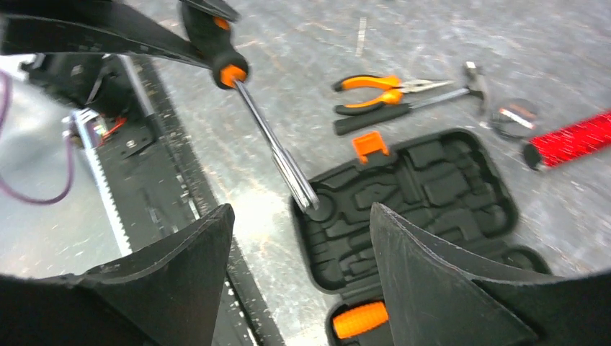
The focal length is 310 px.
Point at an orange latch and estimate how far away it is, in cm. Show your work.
Position in the image: (367, 144)
Edges: (356, 152), (384, 142)
Apparent size = √((384 - 356)² + (152 - 142)²) = 30 px
Actual size ≈ 3.9 cm
Distance from the camera = focal length · actual size / apparent size = 310 · 3.9 / 30 = 40.3 cm
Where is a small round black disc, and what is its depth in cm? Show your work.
Position in the image: (514, 119)
Edges: (515, 98), (515, 139)
Apparent size = 139 - 98 = 41 px
Actual size ≈ 5.3 cm
Distance from the camera = focal length · actual size / apparent size = 310 · 5.3 / 41 = 40.1 cm
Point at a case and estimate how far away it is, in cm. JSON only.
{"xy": [431, 176], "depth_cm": 38.9}
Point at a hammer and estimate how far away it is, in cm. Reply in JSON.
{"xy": [351, 124], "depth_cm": 43.3}
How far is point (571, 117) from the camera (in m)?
0.394
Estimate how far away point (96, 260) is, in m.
0.464
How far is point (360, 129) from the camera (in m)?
0.440
